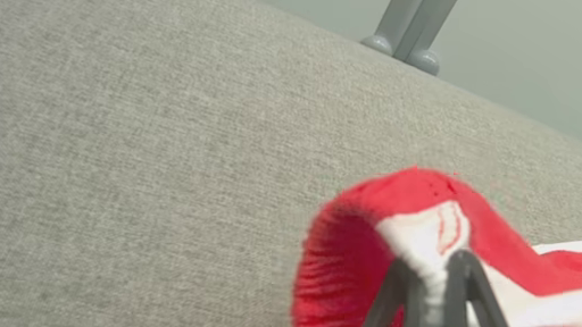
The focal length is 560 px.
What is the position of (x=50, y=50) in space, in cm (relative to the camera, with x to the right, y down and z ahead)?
(-7.9, -3.7, 21.6)

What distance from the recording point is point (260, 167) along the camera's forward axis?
20.6cm

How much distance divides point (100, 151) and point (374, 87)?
5.81 inches

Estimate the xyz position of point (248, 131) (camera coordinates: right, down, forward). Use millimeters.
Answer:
(-14, -12, 219)

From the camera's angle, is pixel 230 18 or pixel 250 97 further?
pixel 230 18

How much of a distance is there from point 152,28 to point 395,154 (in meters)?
0.111

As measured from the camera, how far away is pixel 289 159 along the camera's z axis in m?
0.214

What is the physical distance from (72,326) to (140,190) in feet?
0.164

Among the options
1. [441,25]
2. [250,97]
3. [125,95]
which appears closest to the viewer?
[125,95]

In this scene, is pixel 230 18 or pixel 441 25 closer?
pixel 230 18

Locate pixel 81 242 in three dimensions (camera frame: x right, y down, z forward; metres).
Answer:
(-0.054, 0.021, 0.160)

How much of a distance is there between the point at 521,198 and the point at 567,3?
45.7cm

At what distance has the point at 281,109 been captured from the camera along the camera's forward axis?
0.784ft

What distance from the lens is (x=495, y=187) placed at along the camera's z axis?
25.3 centimetres

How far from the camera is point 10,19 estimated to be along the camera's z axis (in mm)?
222

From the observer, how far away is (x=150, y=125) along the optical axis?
0.203m

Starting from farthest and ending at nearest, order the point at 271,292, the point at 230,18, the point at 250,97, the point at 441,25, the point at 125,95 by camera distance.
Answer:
the point at 441,25 → the point at 230,18 → the point at 250,97 → the point at 125,95 → the point at 271,292

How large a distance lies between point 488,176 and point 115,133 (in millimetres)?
163

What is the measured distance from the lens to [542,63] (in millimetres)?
660

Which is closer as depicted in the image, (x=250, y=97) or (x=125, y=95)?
(x=125, y=95)

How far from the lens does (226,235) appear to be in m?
0.177

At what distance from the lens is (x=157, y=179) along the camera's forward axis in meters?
0.186

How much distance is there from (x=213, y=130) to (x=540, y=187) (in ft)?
0.550
